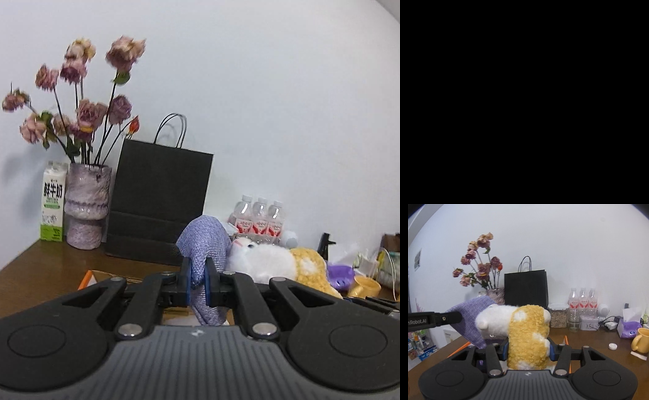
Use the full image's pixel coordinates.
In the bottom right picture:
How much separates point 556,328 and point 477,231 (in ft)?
3.226

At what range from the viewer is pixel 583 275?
606 millimetres

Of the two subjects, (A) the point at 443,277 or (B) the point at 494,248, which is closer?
(B) the point at 494,248

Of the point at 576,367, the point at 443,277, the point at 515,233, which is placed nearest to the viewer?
the point at 576,367

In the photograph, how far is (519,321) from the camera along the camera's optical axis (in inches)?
5.16

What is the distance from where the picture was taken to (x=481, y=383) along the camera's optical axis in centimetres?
4.3

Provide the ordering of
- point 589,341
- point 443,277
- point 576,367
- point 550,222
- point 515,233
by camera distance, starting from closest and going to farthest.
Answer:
point 576,367
point 589,341
point 550,222
point 515,233
point 443,277

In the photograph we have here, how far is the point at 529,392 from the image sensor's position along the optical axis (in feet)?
0.135

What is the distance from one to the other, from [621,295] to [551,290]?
50.6 centimetres

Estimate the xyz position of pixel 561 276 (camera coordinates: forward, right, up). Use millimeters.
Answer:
(644, 199, 226)

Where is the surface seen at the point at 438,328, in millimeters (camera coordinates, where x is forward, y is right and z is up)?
(1131, -1211, -215)

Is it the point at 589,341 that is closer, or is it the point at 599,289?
the point at 589,341

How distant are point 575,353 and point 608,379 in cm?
4.5

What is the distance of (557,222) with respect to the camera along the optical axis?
0.546 metres

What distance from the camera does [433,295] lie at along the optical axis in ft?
3.313

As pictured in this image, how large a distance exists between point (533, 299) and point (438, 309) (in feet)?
3.887

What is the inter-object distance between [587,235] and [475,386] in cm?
82.6

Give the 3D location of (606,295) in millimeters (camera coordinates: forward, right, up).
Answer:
(592, 504, 110)

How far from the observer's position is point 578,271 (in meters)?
0.607

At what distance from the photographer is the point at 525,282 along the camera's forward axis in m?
0.608

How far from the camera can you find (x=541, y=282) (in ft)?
1.895

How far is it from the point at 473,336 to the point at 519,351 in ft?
0.366
